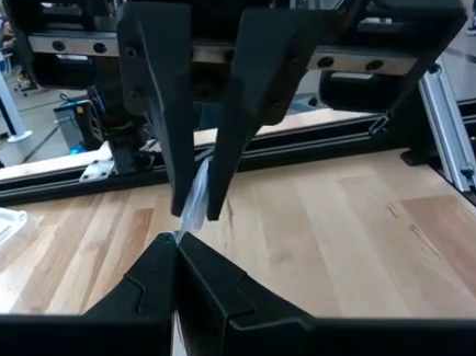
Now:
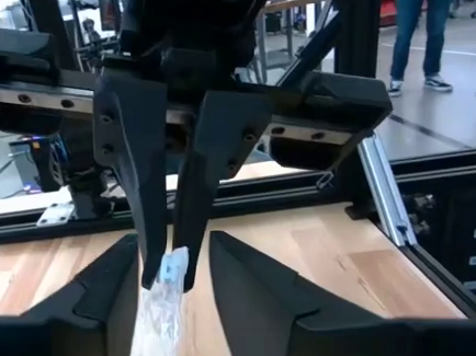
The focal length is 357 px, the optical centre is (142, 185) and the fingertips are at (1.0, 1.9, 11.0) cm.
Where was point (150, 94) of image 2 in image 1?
[173, 16]
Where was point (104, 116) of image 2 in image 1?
[129, 49]
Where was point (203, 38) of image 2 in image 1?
out of view
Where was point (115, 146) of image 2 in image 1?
[144, 86]
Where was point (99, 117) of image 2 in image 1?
[124, 51]
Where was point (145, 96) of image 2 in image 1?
[168, 19]
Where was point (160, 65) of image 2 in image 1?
out of view
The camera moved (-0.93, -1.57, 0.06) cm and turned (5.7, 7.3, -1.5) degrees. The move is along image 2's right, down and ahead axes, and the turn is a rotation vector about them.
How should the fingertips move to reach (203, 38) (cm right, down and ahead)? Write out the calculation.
Match in image 1: out of view, so can't triangulate
Depth by eye ~ 15.3 cm
Right of the camera = (x - centre x) * depth / focal length = (203 - 142) * 15.3 / 357 = 2.6 cm
Down from the camera = (y - centre y) * depth / focal length = (38 - 185) * 15.3 / 357 = -6.3 cm
Offset = (right, down, depth) - fingertips = (2.6, -6.3, 15.3) - (1.0, 1.9, 11.0) = (1.6, -8.2, 4.3) cm
Between the fingers? no
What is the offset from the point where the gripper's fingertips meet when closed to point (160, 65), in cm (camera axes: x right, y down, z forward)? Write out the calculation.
Match in image 1: out of view, so can't triangulate
Depth by eye ~ 15.5 cm
Right of the camera = (x - centre x) * depth / focal length = (160 - 142) * 15.5 / 357 = 0.8 cm
Down from the camera = (y - centre y) * depth / focal length = (65 - 185) * 15.5 / 357 = -5.2 cm
Offset = (right, down, depth) - fingertips = (0.8, -5.2, 15.5) - (1.0, 1.9, 11.0) = (-0.2, -7.1, 4.5) cm
Between the fingers? no
